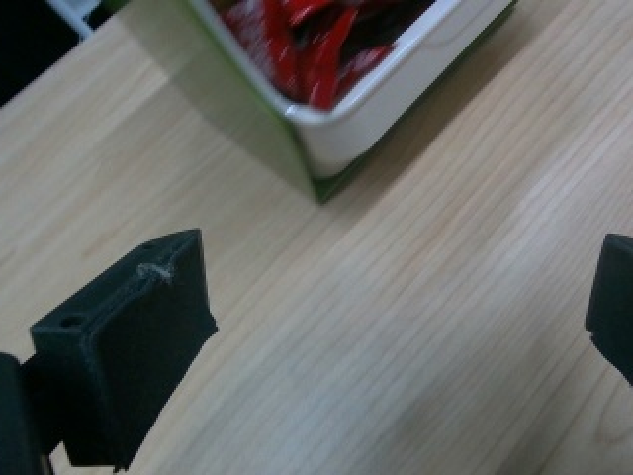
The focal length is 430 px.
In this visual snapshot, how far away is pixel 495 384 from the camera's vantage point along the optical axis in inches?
4.84

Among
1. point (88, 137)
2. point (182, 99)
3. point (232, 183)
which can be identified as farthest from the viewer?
point (88, 137)

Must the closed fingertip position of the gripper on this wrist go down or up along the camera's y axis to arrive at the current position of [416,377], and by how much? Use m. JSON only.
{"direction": "down", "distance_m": 0.038}

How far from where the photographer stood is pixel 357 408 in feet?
0.45

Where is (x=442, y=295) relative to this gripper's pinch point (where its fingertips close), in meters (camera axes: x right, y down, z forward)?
(0.022, 0.014, 0.033)

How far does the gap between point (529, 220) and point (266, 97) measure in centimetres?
9.7

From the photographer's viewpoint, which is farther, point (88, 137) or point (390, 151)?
point (88, 137)

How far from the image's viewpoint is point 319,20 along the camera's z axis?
11.8cm

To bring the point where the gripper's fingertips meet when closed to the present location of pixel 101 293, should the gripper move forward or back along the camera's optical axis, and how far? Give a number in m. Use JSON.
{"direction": "back", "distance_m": 0.038}

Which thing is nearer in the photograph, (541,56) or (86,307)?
(86,307)

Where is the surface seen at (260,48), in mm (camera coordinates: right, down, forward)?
(-15, -50, 114)

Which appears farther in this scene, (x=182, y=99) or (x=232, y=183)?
(x=182, y=99)

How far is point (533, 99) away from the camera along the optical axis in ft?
0.55

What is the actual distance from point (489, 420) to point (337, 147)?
0.09 metres

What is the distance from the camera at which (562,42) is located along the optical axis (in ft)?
0.57

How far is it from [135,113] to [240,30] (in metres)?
0.21

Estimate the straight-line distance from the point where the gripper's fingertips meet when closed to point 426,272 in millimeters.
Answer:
44

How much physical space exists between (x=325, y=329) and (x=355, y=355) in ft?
0.05

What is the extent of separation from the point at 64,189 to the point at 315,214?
0.19 m

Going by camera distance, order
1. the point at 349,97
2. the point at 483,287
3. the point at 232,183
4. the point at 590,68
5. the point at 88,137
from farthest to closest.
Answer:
the point at 88,137
the point at 232,183
the point at 590,68
the point at 483,287
the point at 349,97

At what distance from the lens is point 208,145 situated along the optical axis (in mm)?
245

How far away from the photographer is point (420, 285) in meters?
0.15

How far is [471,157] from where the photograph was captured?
6.55 inches

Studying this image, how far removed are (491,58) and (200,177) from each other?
15.6cm

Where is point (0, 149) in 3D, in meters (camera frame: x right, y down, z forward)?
(-0.243, -0.068, 0.354)

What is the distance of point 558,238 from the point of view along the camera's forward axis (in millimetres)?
135

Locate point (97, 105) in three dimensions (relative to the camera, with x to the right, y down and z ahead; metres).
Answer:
(-0.158, -0.096, 0.325)
